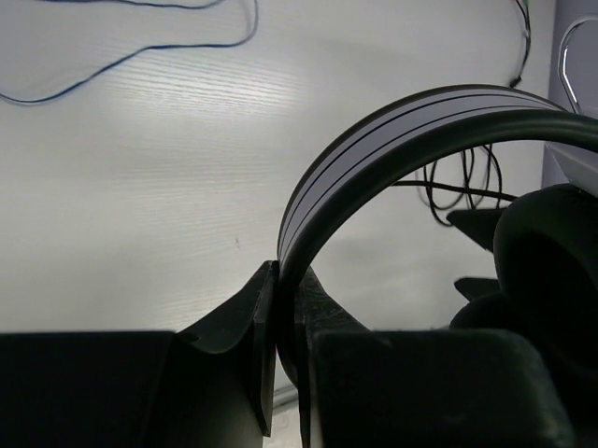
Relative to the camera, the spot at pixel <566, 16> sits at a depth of 695 mm.
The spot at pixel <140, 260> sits 349 mm from the camera.
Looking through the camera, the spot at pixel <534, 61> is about 679 mm away.
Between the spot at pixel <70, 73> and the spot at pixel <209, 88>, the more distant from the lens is the spot at pixel <209, 88>.
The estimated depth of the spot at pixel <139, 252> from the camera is 348 mm.
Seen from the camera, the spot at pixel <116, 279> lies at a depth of 340 mm.
